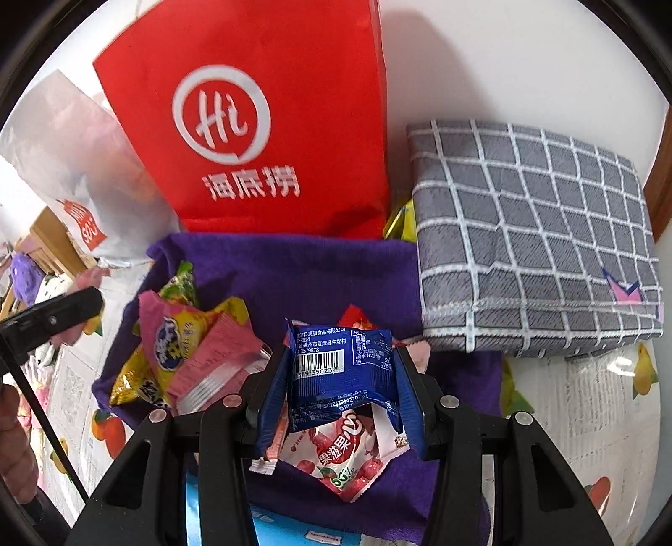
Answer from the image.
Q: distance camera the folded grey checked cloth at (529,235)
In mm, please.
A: 168 millimeters.
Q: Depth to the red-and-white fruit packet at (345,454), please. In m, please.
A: 0.137 meters.
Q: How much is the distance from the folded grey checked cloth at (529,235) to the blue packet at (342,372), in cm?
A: 18.4 centimeters.
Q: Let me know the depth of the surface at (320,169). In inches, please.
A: 6.9 inches.
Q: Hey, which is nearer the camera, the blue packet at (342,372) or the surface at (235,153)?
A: The blue packet at (342,372).
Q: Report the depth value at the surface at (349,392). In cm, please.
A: 9.7 centimeters.
